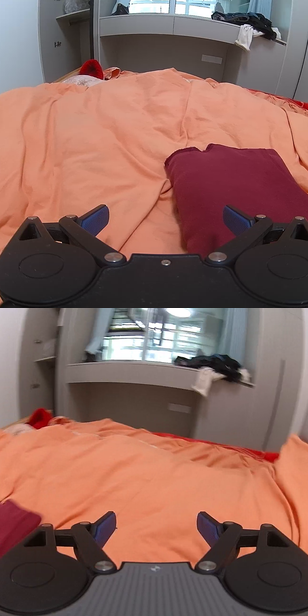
Say the depth of the folded dark red garment seen at (234, 184). The folded dark red garment seen at (234, 184) sits about 22.7 cm away.
Please compare the spot at (278, 80) and the orange bedcover seen at (106, 132) and say which is nearer to the camera. The orange bedcover seen at (106, 132), it seems.
Seen from the camera, which is farther off, the spot at (258, 46) or the spot at (302, 134)? My answer is the spot at (258, 46).
Report the depth value at the spot at (252, 127). 41.3 cm, roughly.
